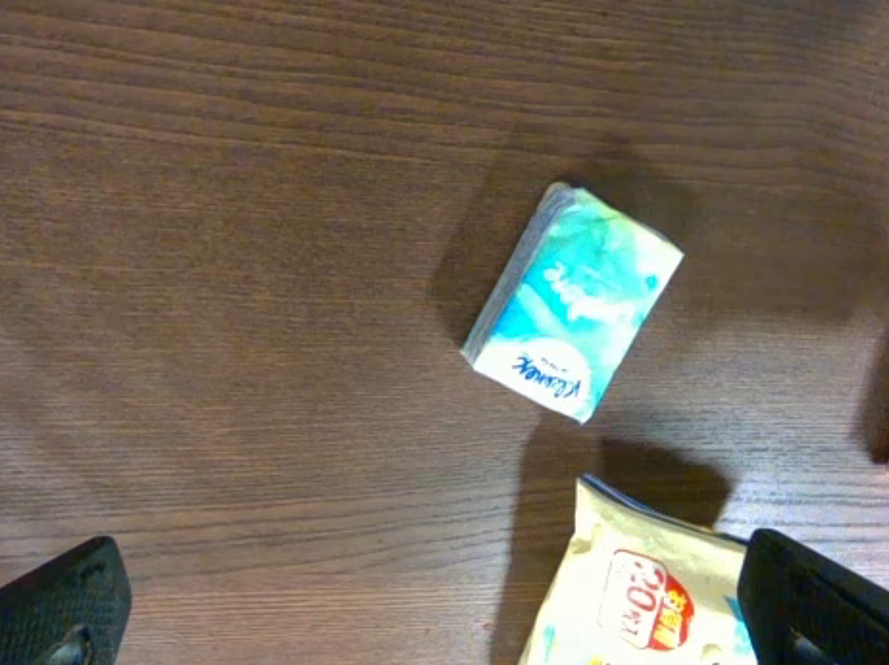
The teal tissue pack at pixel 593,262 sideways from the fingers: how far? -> My estimate is 5.5 centimeters right.
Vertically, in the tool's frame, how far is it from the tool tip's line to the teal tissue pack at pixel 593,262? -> Should be 0.2 centimeters up.
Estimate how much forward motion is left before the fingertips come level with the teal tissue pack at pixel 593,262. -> Around 14.2 centimeters forward.
